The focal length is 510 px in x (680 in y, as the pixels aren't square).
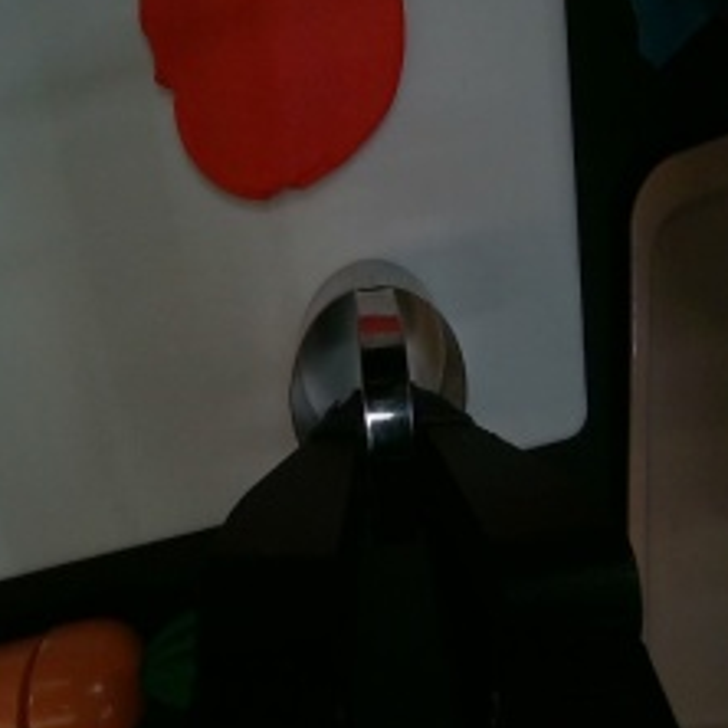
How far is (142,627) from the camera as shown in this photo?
0.709 ft

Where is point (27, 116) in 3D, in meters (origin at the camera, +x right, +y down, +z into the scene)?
(-0.114, -0.063, 0.170)

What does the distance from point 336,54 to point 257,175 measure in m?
0.040

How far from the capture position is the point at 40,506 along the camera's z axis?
0.658ft

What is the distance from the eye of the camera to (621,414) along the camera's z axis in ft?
0.678

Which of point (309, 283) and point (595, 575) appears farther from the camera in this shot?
point (309, 283)

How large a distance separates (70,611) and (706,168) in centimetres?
27.7

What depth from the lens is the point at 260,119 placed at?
17.2 centimetres

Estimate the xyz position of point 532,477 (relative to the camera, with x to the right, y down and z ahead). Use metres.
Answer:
(0.030, 0.015, 0.090)

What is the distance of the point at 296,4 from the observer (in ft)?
0.539

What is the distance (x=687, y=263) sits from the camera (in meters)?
0.192

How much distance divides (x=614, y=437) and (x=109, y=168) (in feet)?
0.678

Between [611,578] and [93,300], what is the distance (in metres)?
0.179

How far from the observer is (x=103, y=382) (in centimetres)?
19.1

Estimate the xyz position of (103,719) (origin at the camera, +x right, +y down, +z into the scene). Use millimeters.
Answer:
(-97, 99, 189)

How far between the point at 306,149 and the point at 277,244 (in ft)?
0.090

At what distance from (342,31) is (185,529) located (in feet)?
0.502

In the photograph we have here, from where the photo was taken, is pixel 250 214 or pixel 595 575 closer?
pixel 595 575

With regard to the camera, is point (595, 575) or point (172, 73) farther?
point (172, 73)

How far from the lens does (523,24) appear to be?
0.173 m

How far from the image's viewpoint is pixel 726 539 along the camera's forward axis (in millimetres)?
219
